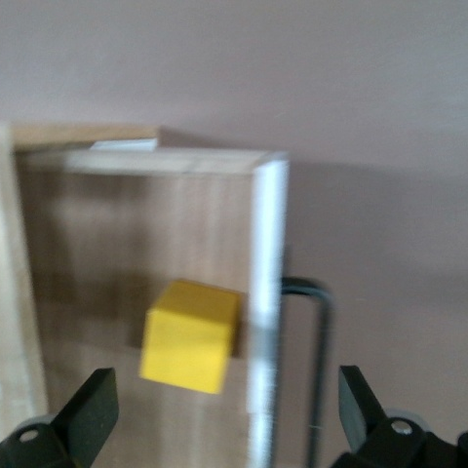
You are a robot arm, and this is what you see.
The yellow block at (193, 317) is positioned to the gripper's left.
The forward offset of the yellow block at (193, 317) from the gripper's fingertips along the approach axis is 4.2 cm.
